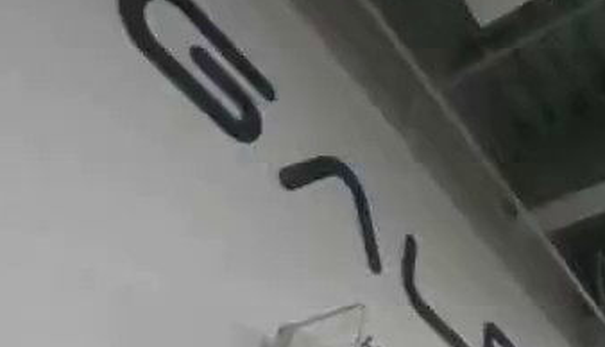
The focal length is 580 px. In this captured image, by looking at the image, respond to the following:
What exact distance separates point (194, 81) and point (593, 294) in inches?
79.52

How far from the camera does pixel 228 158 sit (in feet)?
4.314

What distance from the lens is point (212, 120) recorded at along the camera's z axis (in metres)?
1.324

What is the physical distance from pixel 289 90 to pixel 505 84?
1.028m

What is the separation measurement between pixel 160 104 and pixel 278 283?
1.457 ft

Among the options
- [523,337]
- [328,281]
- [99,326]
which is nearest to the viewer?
[99,326]

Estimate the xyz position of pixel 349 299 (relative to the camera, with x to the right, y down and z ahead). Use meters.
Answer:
(0.120, 0.313, 1.416)

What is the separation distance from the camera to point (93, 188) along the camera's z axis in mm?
1065

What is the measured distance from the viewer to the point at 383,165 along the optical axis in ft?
5.695

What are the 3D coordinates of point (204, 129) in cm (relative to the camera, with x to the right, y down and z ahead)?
(-20.3, -9.0, 130.2)

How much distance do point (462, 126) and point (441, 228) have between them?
43.8cm

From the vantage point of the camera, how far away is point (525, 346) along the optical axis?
193.2 cm

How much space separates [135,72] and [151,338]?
53.1 centimetres

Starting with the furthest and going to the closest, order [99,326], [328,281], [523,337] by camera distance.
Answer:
[523,337]
[328,281]
[99,326]

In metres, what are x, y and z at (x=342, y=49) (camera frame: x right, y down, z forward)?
(0.129, -0.369, 1.791)

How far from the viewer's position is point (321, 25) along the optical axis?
1.758m

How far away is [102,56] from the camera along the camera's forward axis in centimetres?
119.4

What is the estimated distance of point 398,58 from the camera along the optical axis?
6.556 feet

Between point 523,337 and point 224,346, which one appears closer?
point 224,346

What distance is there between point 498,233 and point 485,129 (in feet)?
1.314

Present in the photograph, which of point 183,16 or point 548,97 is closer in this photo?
point 183,16

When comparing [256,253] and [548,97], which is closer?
[256,253]

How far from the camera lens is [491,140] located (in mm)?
2179
